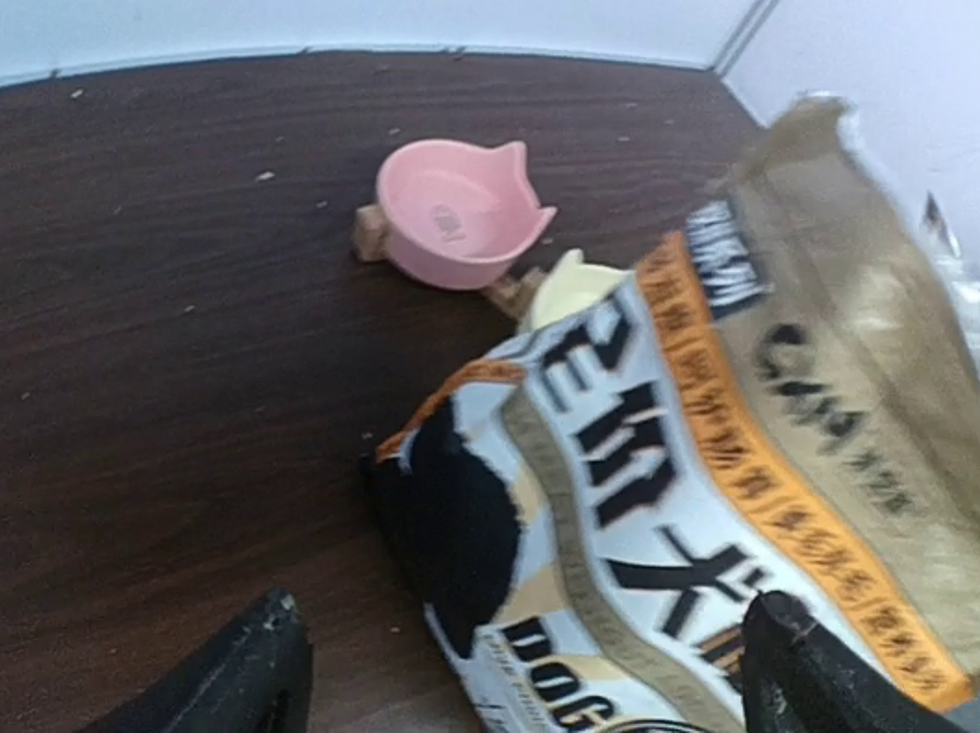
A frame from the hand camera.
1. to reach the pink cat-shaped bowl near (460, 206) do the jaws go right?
no
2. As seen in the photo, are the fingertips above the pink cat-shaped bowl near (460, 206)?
No.
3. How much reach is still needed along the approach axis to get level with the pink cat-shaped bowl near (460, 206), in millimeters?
430mm in the pointing direction.
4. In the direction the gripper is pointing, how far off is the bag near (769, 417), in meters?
Still 0.07m.
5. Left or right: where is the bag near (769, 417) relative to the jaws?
Right.
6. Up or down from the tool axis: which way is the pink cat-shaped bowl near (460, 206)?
Move the gripper down.
